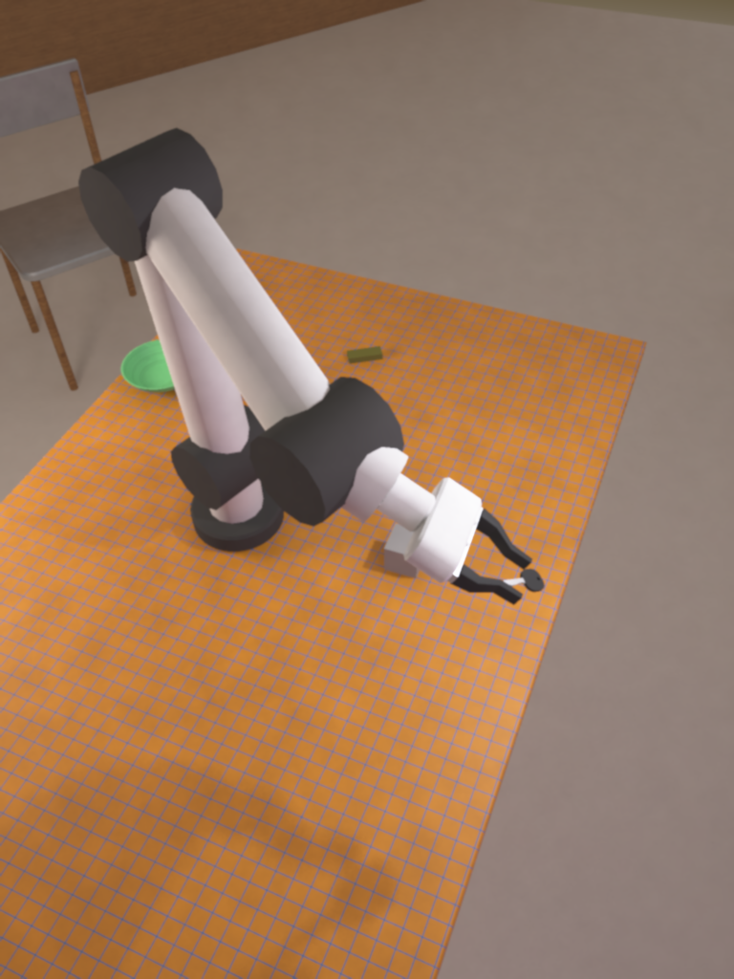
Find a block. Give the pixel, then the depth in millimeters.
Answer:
[364,355], 1552 millimeters

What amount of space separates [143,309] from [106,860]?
2.52m

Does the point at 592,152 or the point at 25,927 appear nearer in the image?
the point at 25,927

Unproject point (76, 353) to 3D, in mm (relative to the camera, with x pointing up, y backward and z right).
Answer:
(478, -3033, -1017)

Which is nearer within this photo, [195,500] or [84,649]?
[84,649]

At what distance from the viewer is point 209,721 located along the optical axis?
1095 mm

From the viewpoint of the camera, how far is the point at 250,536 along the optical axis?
4.114 ft

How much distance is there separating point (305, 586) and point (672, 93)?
13.282 feet

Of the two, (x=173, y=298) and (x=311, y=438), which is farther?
(x=173, y=298)

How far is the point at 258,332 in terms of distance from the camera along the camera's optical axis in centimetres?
85.8

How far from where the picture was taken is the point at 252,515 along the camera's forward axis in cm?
127.2

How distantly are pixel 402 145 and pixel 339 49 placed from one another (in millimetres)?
1164

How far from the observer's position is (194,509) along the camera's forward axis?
50.66 inches

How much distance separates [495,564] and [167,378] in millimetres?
683

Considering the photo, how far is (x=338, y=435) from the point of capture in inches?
32.07

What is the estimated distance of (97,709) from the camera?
110.9 centimetres

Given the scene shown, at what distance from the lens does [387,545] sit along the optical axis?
1215 millimetres

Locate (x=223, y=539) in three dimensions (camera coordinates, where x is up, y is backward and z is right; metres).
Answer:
(-0.073, -1.252, -0.208)
